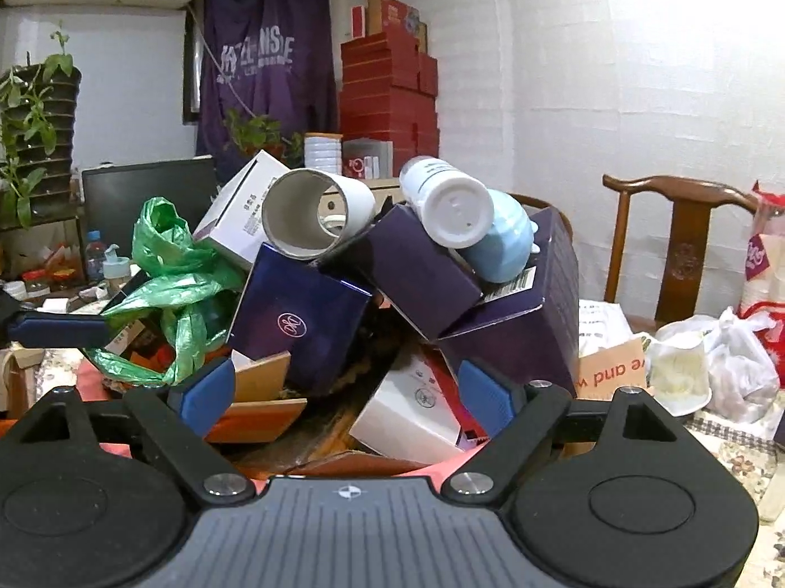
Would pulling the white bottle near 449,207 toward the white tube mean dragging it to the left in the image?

yes

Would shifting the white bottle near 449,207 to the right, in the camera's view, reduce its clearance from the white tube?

no

